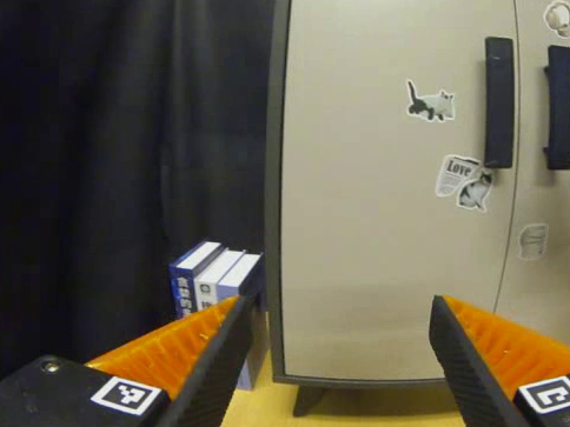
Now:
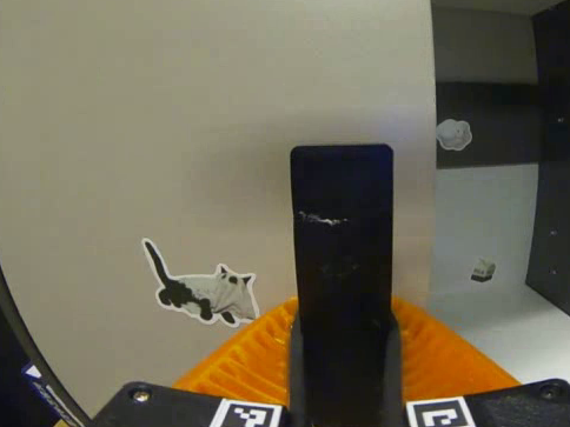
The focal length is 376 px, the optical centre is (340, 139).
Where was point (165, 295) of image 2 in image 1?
[413, 107]
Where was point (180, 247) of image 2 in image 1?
[425, 83]
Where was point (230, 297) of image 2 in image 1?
[444, 106]
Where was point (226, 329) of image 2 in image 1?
[439, 124]
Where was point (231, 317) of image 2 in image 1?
[442, 117]
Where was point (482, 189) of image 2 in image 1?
hidden
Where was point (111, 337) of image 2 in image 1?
[371, 138]
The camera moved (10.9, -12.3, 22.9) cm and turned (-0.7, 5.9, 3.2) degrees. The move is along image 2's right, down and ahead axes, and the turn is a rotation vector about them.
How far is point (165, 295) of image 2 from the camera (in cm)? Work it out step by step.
In image 1: (413, 107)
Lens distortion: too large to triangulate
Estimated depth ~ 14.1 cm
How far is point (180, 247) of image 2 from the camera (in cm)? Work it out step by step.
In image 1: (425, 83)
Lens distortion: too large to triangulate
Estimated depth ~ 14.1 cm
